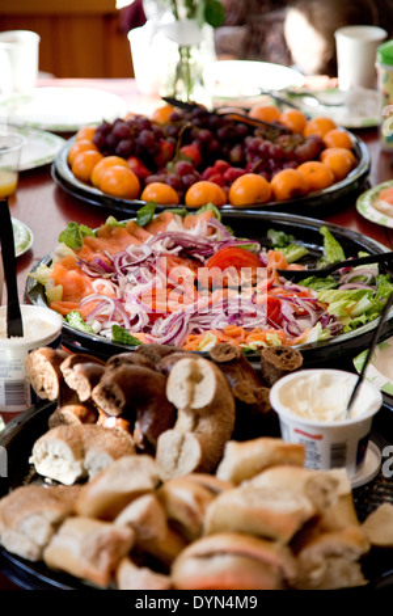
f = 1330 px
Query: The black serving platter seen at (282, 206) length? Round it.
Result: ~0.4 m
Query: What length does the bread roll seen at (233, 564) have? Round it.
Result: ~0.1 m
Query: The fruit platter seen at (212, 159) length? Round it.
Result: ~0.4 m
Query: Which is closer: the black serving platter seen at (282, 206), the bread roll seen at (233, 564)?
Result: the bread roll
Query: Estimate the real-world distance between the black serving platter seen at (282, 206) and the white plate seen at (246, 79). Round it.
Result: ~0.6 m
